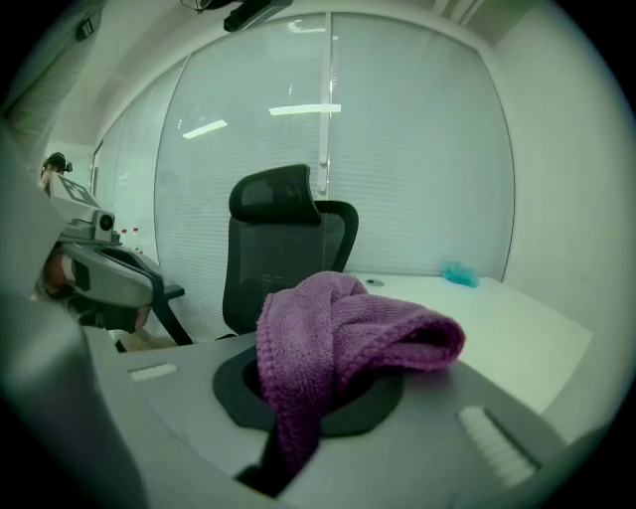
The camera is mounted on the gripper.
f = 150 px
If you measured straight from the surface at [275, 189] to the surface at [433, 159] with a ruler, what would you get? 0.665 m
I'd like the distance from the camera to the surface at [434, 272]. 0.577 m
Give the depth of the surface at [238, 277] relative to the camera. 0.545 m
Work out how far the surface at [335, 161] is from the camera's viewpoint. 0.547 m
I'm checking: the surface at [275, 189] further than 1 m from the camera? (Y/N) N
